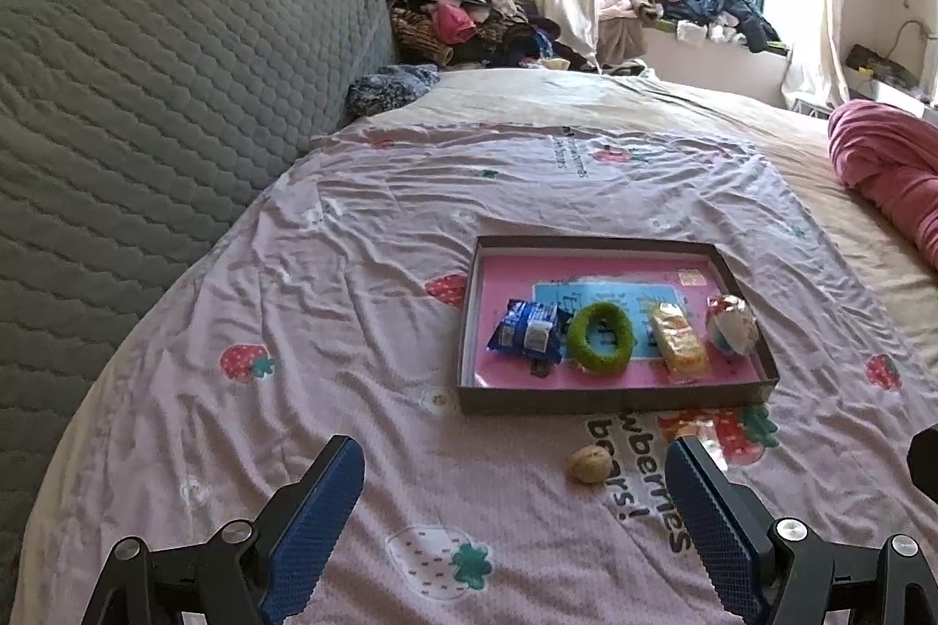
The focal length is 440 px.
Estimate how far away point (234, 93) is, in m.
0.619
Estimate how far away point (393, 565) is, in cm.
26.0
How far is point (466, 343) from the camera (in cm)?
41.5
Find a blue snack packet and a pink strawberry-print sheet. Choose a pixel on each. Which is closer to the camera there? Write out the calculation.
Blue snack packet: at (531, 331), depth ≈ 40.6 cm
Pink strawberry-print sheet: at (491, 601), depth ≈ 24.8 cm
Depths: 24.8 < 40.6
Closer to the camera: pink strawberry-print sheet
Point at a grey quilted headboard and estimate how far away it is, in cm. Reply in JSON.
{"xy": [206, 92], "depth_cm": 54.4}
